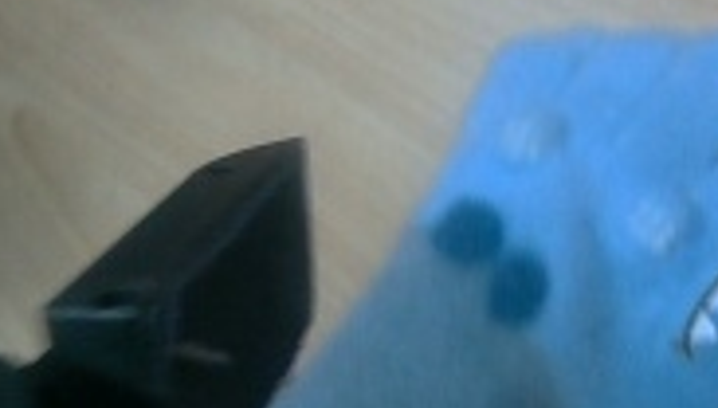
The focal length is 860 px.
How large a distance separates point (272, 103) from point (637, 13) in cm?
9.1

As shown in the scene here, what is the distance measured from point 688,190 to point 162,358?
115 millimetres

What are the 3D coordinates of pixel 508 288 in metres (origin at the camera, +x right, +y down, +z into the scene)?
(0.028, 0.016, 0.157)

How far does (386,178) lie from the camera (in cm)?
19.2

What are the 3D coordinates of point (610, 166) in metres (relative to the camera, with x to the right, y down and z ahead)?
(0.050, -0.007, 0.163)

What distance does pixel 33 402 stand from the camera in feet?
0.237

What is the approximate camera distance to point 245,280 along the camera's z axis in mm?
85

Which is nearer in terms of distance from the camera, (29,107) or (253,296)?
(253,296)

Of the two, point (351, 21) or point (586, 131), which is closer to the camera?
point (586, 131)

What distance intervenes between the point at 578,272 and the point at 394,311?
3.6 cm

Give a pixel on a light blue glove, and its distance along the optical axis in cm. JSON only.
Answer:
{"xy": [633, 292], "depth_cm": 15.0}

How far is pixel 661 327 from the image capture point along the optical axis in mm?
145

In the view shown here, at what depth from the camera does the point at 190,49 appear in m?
0.234

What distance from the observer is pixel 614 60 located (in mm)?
178

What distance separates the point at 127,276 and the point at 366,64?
0.143 metres

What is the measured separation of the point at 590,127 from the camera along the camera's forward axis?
170mm

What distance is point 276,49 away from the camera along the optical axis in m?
0.224

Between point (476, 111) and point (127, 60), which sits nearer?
point (476, 111)
